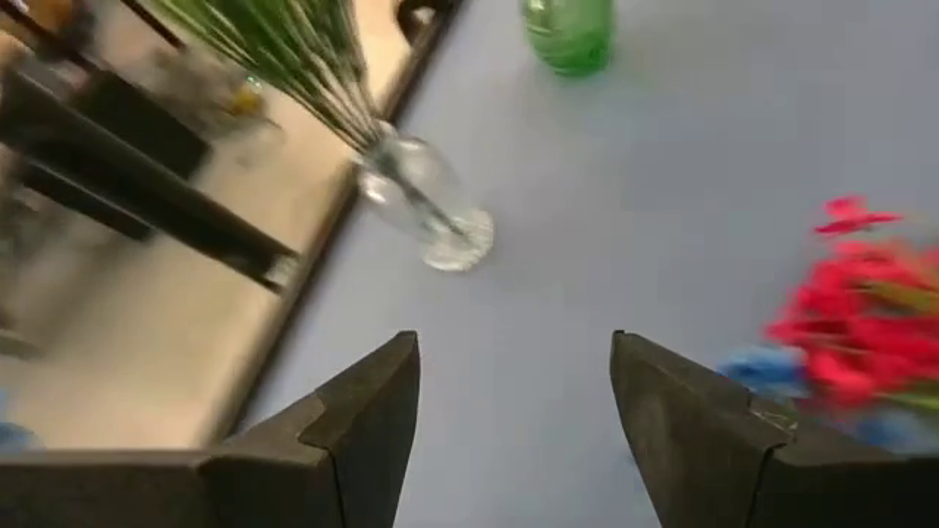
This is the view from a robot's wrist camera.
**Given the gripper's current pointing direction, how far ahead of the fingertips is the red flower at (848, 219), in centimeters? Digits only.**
13.7

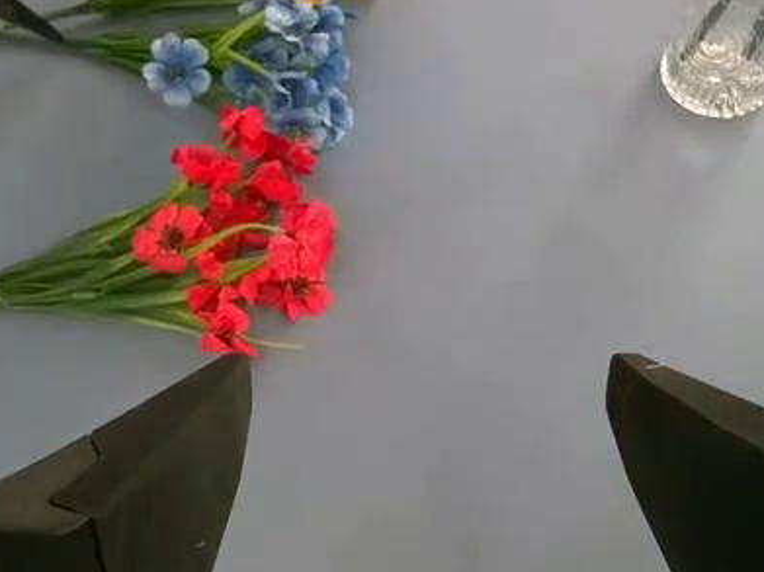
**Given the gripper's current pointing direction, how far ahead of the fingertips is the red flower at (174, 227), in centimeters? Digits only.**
20.2

